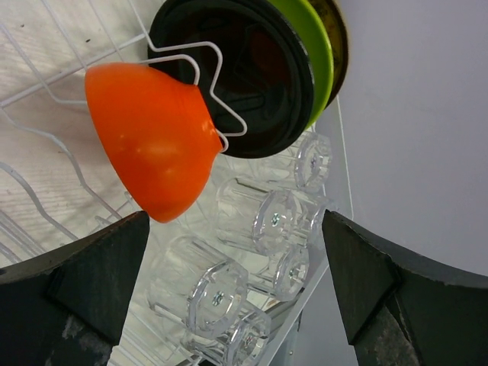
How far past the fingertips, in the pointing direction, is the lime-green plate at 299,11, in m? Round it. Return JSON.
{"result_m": 0.15}
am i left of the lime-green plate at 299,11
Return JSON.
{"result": true}
